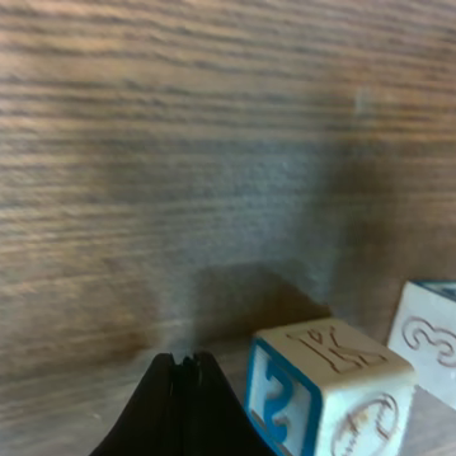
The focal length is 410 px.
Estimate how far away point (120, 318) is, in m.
0.098
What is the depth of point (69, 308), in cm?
9.2
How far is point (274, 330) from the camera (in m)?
0.117
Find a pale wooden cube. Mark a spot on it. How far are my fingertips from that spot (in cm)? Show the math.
Where the fingertips would meet: at (182, 375), depth: about 9.5 cm
Pale wooden cube: at (330, 382), depth: about 9.3 cm
Forward = object depth - fingertip depth = 9.3 - 9.5 = -0.2 cm
Right of the fingertips: about 3.4 cm
Down from the fingertips: about 0.1 cm
Straight-line distance = sqrt(forward^2 + right^2 + down^2) = sqrt((-0.2)^2 + 3.4^2 + 0.1^2) = 3.4 cm
